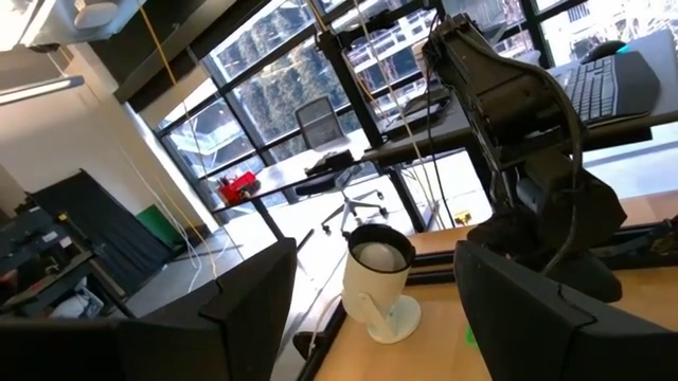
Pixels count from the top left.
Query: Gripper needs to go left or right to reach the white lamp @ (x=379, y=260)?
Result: right
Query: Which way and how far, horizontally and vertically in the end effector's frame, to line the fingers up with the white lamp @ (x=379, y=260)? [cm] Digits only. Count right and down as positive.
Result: (4.8, 23.0)
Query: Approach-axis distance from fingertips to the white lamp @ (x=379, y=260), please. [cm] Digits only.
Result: 37.9
